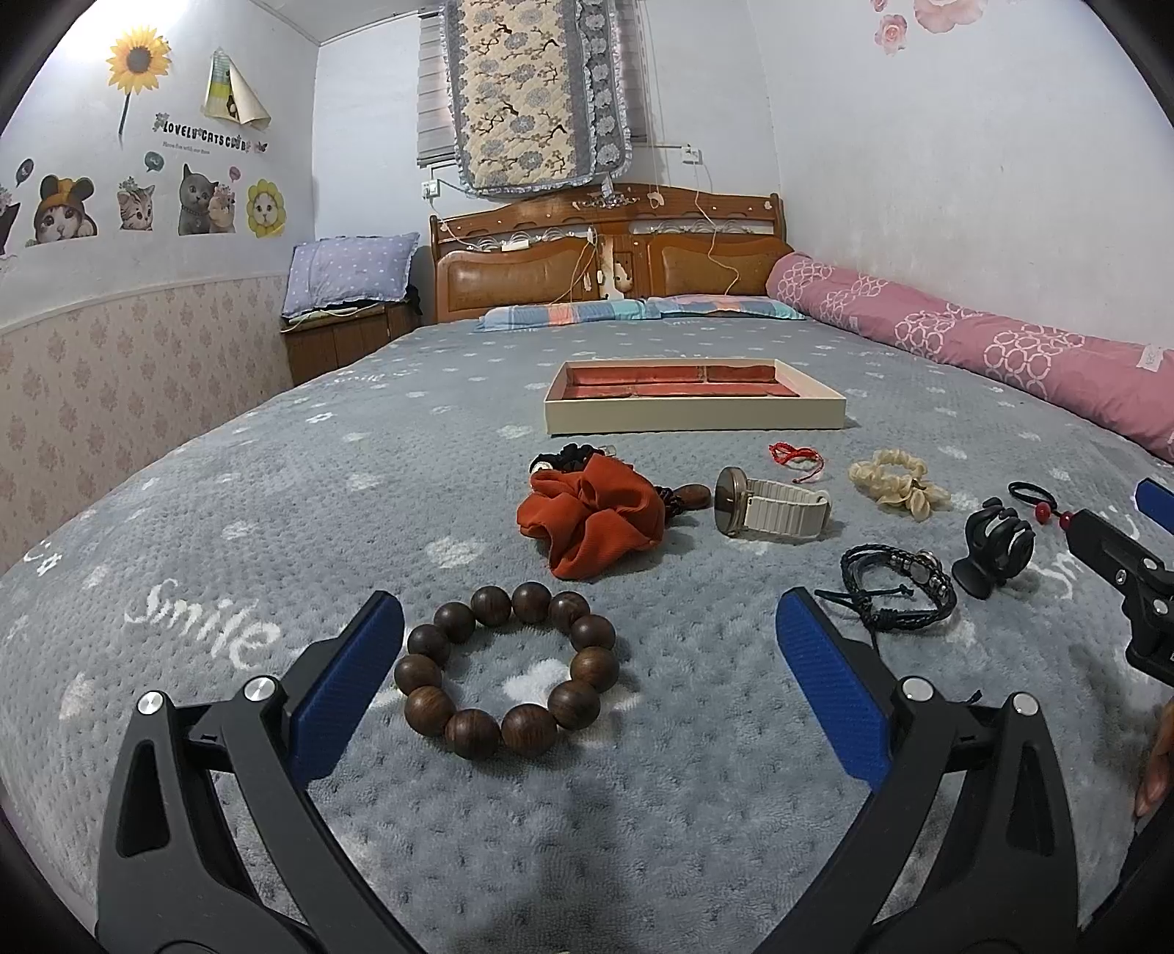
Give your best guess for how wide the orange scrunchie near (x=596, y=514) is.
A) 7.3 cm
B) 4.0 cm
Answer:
A) 7.3 cm
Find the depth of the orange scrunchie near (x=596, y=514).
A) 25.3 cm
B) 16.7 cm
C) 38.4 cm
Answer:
A) 25.3 cm
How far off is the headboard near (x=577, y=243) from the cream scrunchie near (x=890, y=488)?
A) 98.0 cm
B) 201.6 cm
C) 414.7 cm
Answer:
B) 201.6 cm
